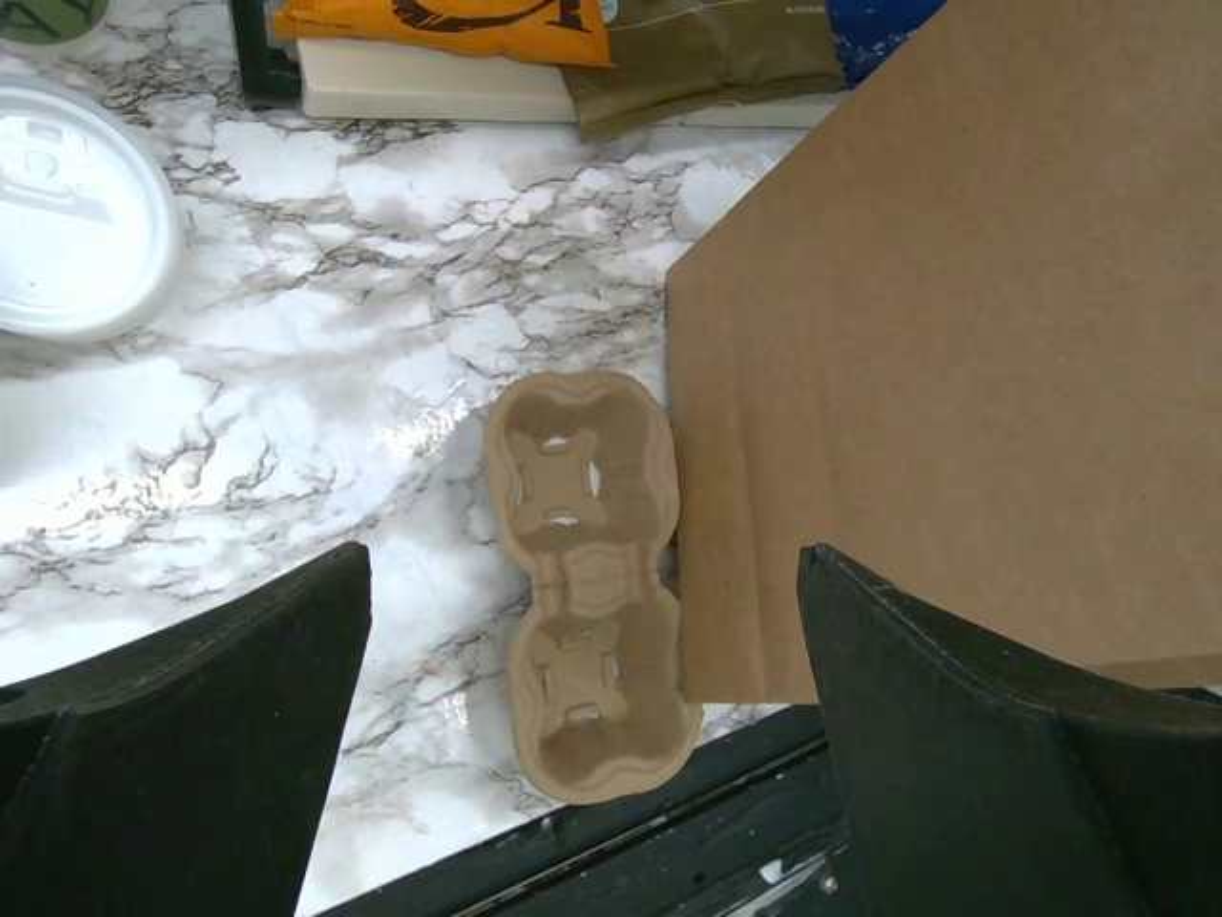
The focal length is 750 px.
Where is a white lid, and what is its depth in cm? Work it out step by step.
Location: (90, 234)
Endpoints: (90, 102), (90, 339)
Size in the image = 339 − 102 = 237 px
Actual size ≈ 9.0 cm
Distance from the camera = focal length × actual size ÷ size in the image = 750 × 9.0 ÷ 237 = 28.5 cm
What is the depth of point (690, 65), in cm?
43.2
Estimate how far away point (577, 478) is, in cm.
42.3
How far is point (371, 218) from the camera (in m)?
0.390
